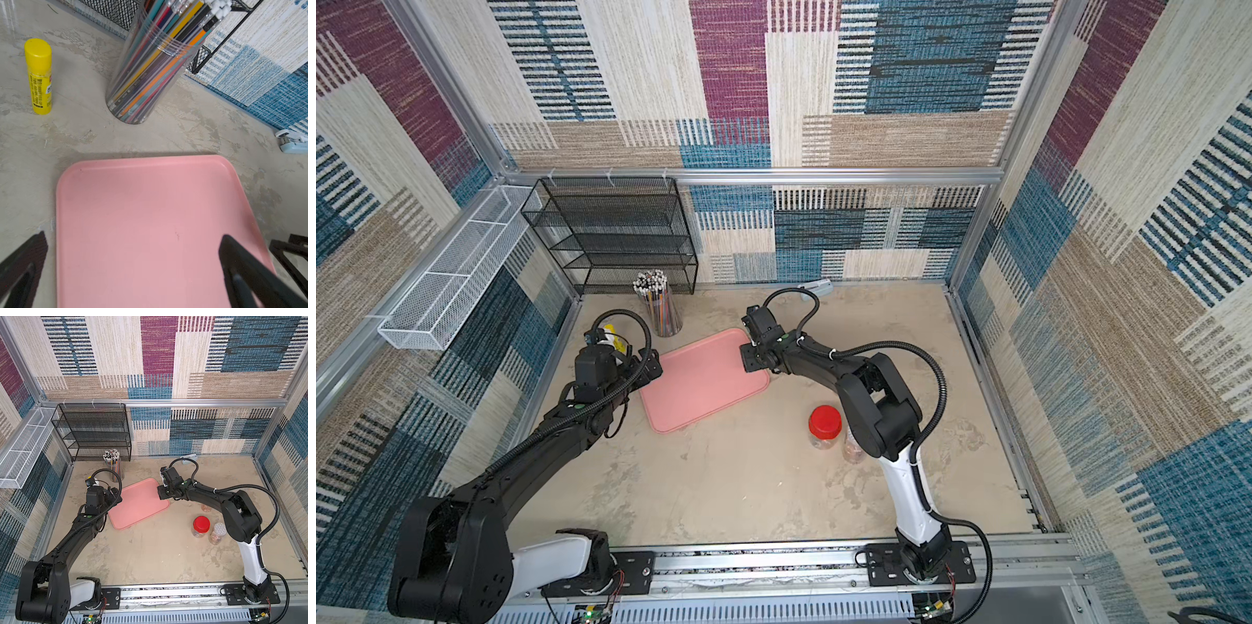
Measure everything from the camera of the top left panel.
open gripper how much for the yellow glue stick @ (38, 76)? Reply in plain English. Answer: About 24 mm across.
What is the longest dimension of the yellow glue stick @ (38, 76)? Reply in plain English. Answer: Around 93 mm, longest side.
Please compute the straight-line distance between the small stapler @ (296, 144) and the yellow glue stick @ (38, 76). Reply in plain English. Answer: My estimate is 548 mm.
